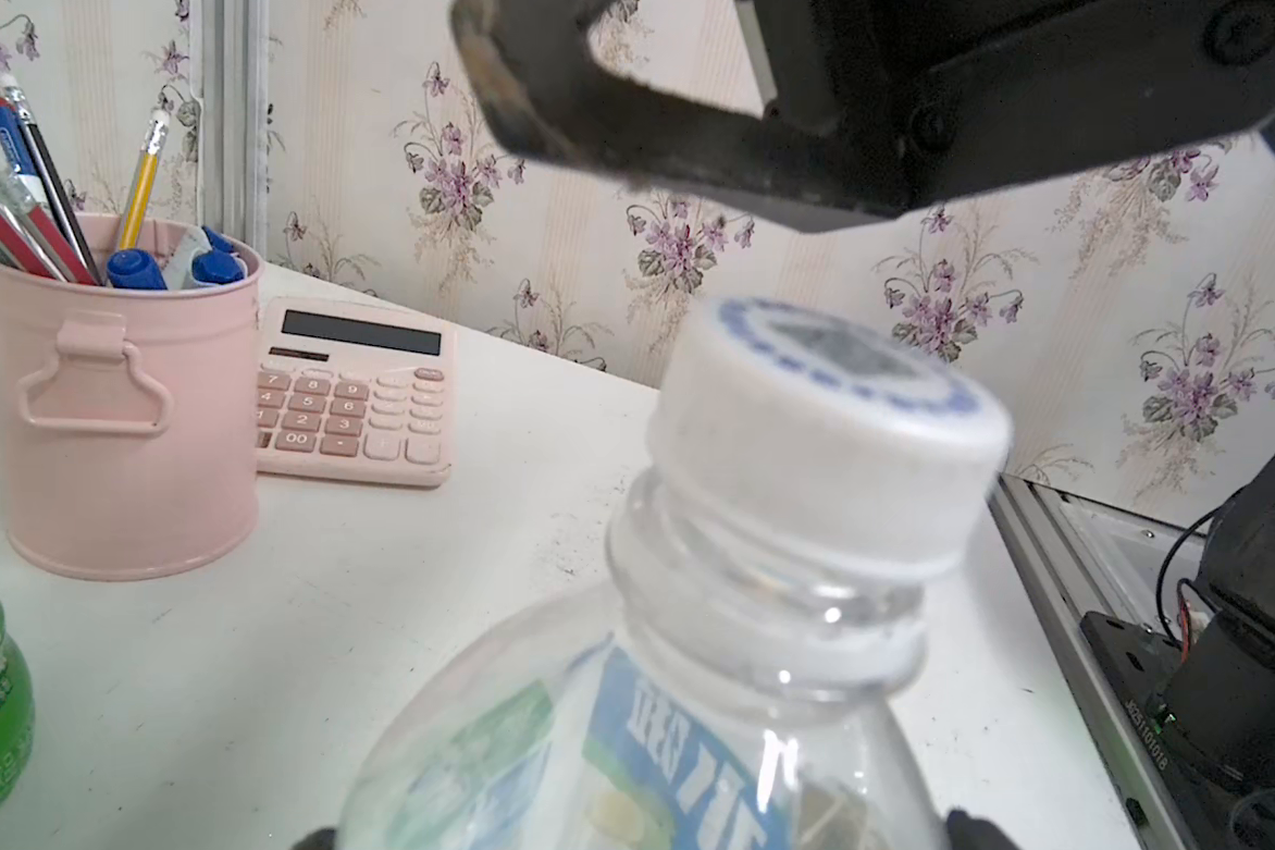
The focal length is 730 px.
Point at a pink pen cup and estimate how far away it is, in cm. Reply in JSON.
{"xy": [120, 370], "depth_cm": 25.9}
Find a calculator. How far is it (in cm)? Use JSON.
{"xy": [359, 366], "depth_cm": 46.3}
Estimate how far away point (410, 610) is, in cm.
32.0
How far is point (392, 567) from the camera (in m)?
0.34
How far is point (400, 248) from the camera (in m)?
0.70
